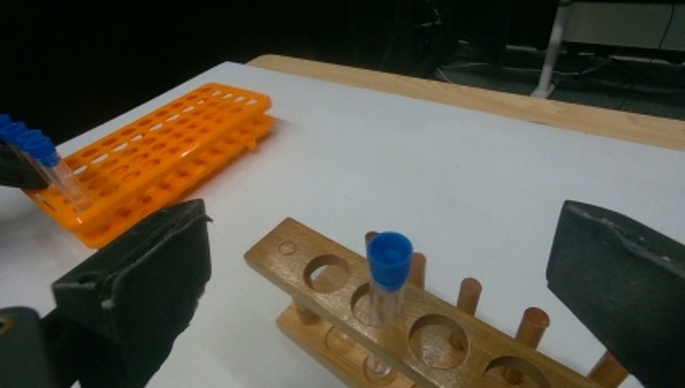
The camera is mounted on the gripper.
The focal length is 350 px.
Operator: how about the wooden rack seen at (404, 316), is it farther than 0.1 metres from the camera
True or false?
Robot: True.
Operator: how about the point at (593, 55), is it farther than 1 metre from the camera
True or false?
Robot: True.
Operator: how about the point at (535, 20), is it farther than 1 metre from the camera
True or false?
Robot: True.
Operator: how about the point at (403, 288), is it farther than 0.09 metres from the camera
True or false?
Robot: True.
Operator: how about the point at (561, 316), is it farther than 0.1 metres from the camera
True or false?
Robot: True.
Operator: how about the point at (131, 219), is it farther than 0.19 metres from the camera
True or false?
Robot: True.
